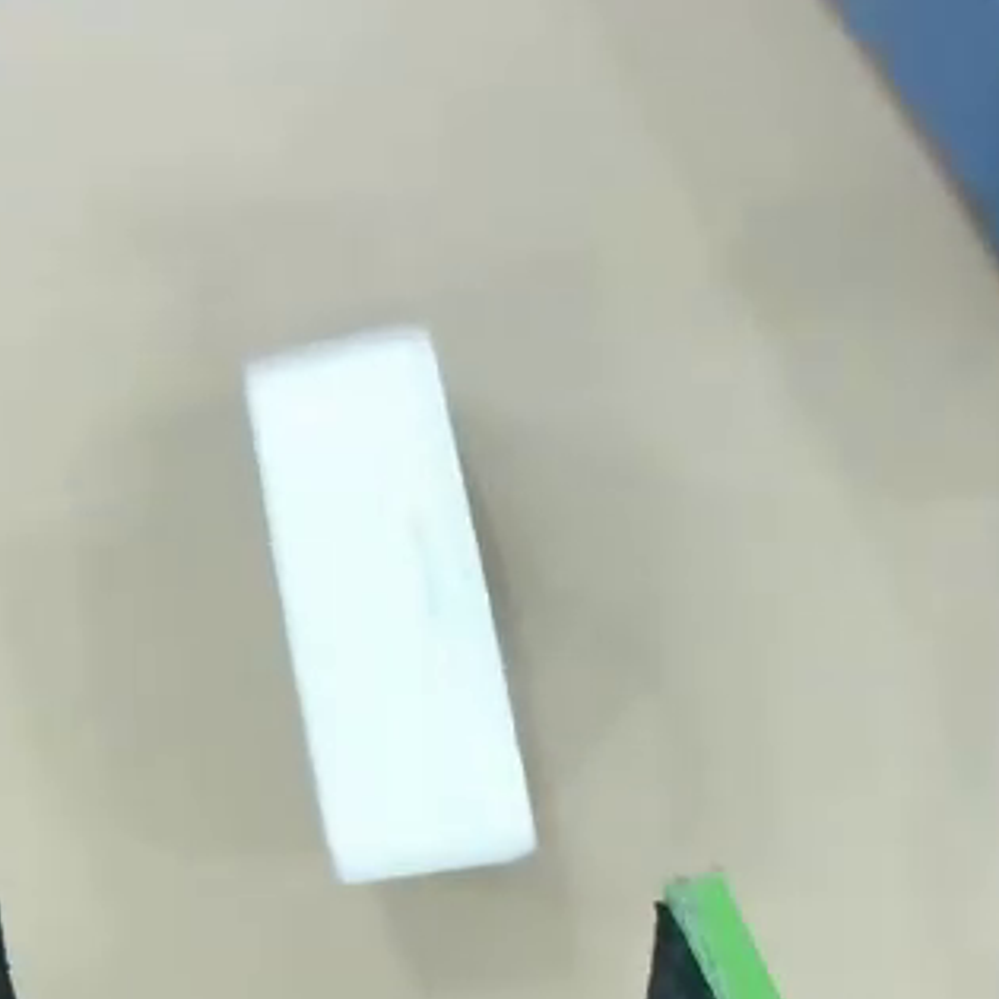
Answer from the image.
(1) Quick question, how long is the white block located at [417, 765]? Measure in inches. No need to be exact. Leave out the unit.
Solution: 5
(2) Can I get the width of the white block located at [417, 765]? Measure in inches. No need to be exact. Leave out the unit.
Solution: 2
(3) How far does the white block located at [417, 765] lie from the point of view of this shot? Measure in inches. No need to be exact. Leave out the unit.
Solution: 10
